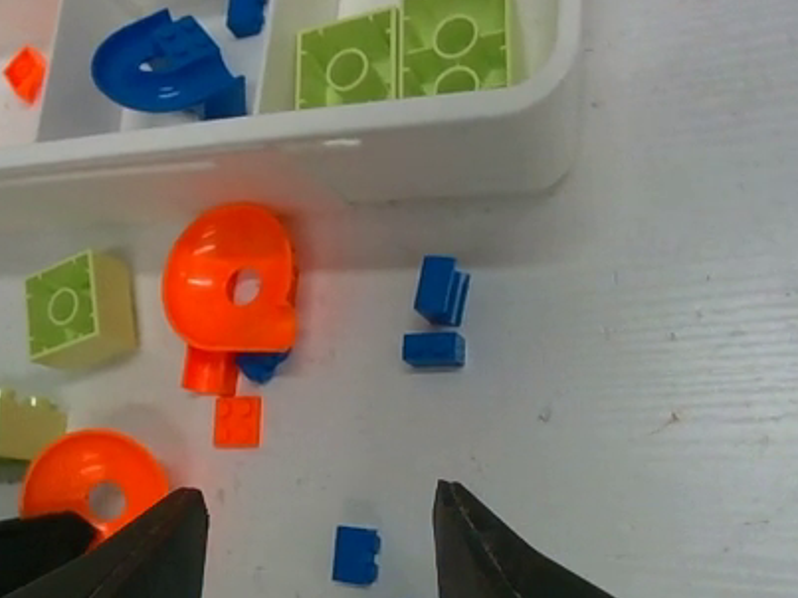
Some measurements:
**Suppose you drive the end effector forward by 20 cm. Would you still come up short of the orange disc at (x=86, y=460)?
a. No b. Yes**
a. No

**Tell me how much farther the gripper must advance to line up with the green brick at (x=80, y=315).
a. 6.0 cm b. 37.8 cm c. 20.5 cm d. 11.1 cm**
d. 11.1 cm

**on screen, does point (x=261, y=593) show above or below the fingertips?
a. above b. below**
b. below

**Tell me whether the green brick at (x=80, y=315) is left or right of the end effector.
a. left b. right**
a. left

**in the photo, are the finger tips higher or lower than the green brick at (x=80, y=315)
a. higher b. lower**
b. lower

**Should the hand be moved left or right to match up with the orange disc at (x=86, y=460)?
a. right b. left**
b. left

